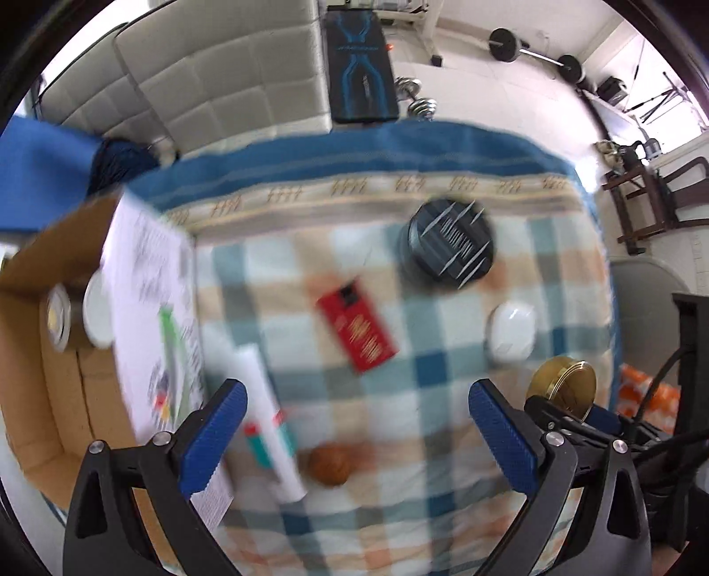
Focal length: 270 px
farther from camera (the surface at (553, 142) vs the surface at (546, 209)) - the surface at (553, 142)
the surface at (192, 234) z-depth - 7 inches
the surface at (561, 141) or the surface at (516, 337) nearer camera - the surface at (516, 337)
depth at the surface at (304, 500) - 7 inches
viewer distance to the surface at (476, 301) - 8 inches
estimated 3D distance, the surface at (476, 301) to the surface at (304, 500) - 9 inches
